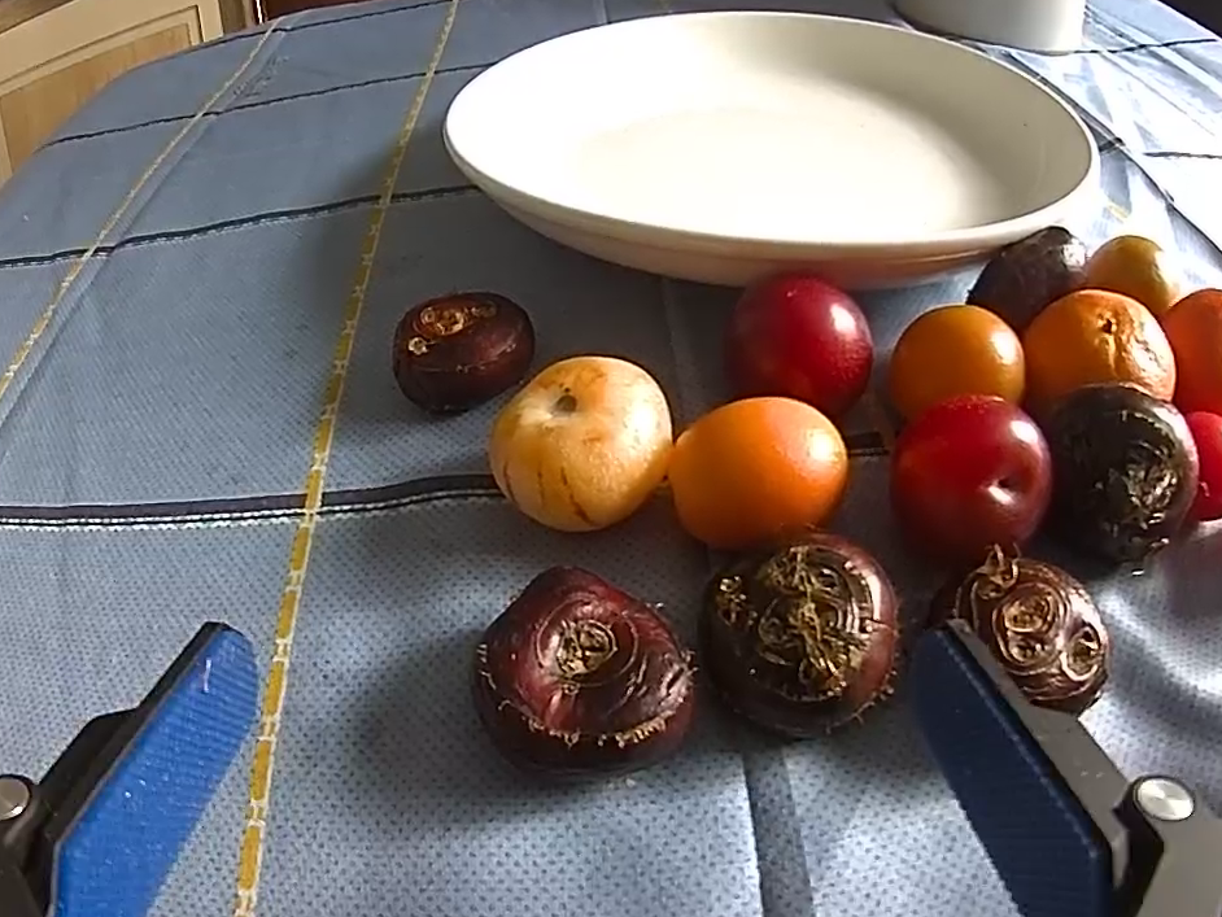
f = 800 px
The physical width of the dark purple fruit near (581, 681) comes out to 41 millimeters.
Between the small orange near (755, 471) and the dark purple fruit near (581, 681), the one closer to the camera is the dark purple fruit.
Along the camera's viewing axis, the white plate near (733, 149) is 321 millimeters out.
